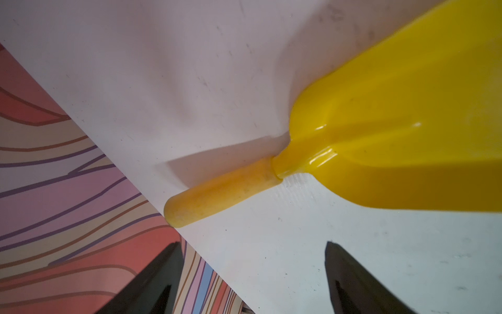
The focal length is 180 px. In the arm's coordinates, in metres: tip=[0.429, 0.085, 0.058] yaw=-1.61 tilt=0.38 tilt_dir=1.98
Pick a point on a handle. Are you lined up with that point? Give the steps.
Handle: pixel (222, 190)
Spot straight below the gripper: (273, 189)
Gap right in the picture ≈ -0.030 m
Gap up in the picture ≈ 0.009 m
Picture right, in the arm's axes = (cos(yaw), sin(yaw)) = (cos(-1.61), sin(-1.61)) = (-0.039, -0.999)
Picture up, in the arm's axes = (-sin(yaw), cos(yaw)) = (0.999, -0.039)
Move = gap right × picture right + gap up × picture up = -0.030 × (-0.039, -0.999) + 0.009 × (0.999, -0.039) = (0.010, 0.030) m
New position = tip + move = (0.429, 0.085) + (0.010, 0.030) = (0.439, 0.115) m
Distance to move = √(0.010² + 0.030²) = 0.032 m
Lined up (within 0.02 m)? 0.032 ≥ 0.02, so no
